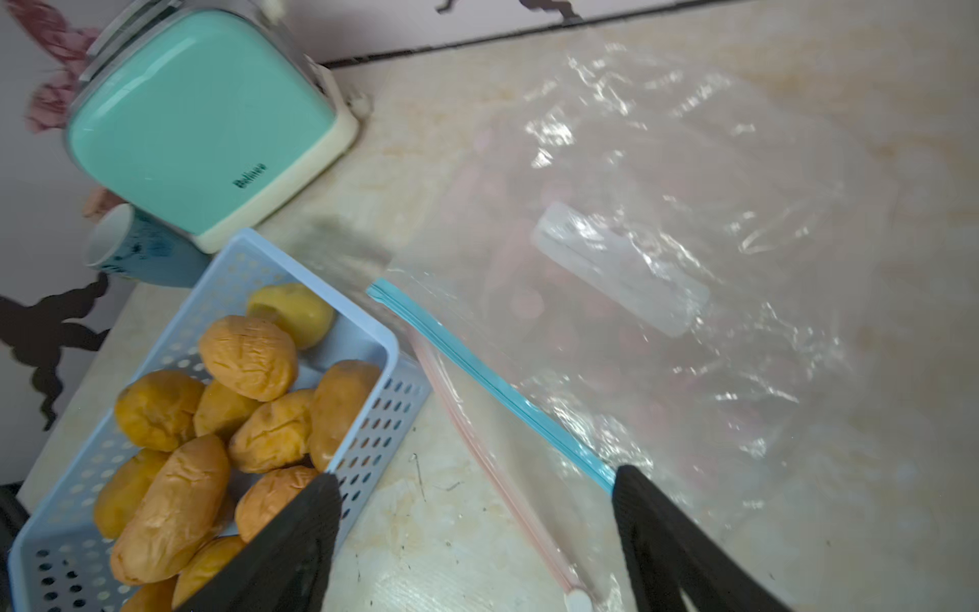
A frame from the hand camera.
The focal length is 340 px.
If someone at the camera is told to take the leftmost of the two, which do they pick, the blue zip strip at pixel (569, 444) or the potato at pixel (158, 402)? the potato
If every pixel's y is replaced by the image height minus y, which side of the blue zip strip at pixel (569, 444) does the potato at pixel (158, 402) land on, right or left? left
